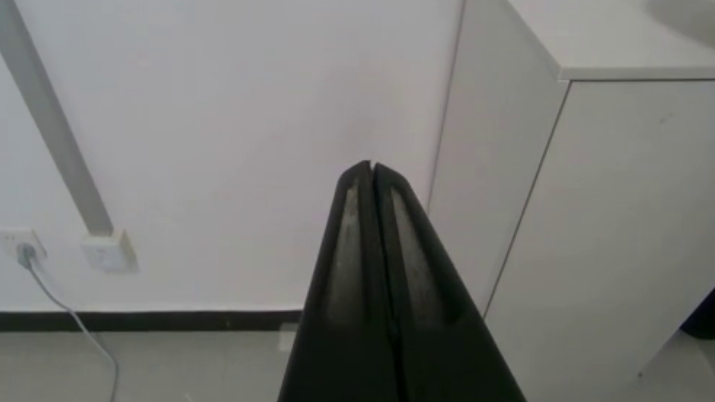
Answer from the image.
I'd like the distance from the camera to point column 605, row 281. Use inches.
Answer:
21.0
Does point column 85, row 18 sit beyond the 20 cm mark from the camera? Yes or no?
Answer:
yes
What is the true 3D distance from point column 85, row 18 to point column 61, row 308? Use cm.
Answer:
62.5
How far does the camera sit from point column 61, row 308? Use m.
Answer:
0.931
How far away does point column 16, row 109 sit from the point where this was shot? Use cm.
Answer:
64.9
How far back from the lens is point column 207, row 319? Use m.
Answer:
0.993
